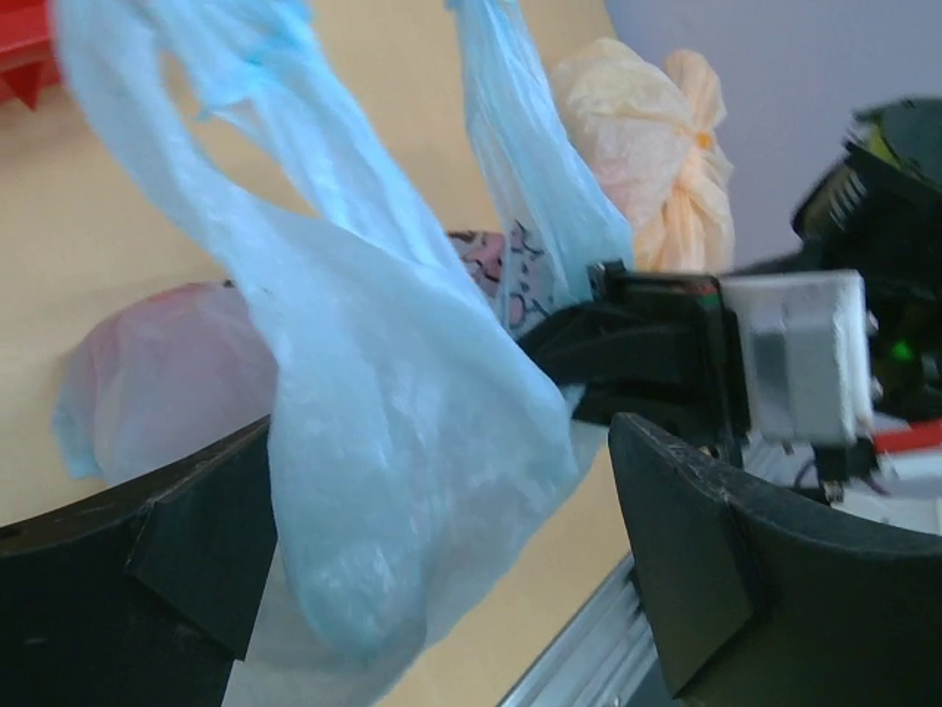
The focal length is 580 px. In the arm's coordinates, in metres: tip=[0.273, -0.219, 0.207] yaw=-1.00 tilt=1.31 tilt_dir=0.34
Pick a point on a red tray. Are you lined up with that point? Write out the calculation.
Red tray: at (27, 59)
Going straight down, the gripper lands at: (210, 492)
Error right in the image ≈ -0.111 m
Error up in the image ≈ 0.151 m
Image right, in the arm's axes = (cos(yaw), sin(yaw)) = (cos(-1.00), sin(-1.00)) = (0.540, -0.841)
Image up, in the arm's axes = (-sin(yaw), cos(yaw)) = (0.841, 0.540)
Move = error right × image right + error up × image up = -0.111 × (0.540, -0.841) + 0.151 × (0.841, 0.540) = (0.067, 0.175) m
Goal = tip + move = (0.273, -0.219) + (0.067, 0.175) = (0.340, -0.044) m
Length of the move = √(0.067² + 0.175²) = 0.187 m
Lined up (within 0.02 m)? 0.187 ≥ 0.02, so no
